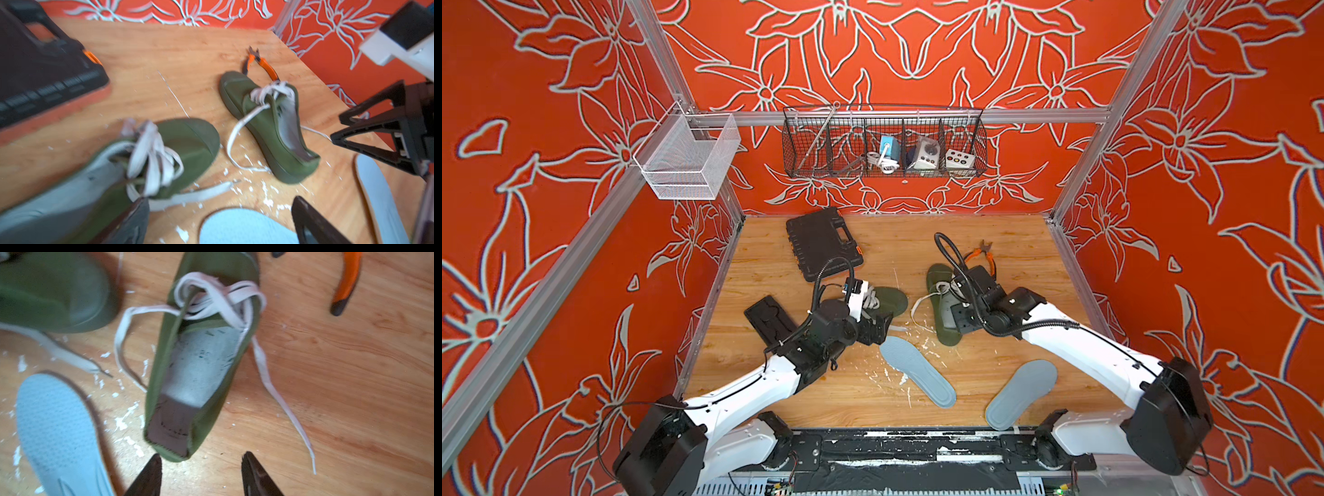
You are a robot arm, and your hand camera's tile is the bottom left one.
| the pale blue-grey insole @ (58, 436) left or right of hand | Left. |
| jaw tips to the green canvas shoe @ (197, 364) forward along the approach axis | 4.8 inches. |
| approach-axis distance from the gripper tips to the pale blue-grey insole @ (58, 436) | 3.1 inches. |
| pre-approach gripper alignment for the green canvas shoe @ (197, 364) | Left by 0.4 inches / up by 0.1 inches. |
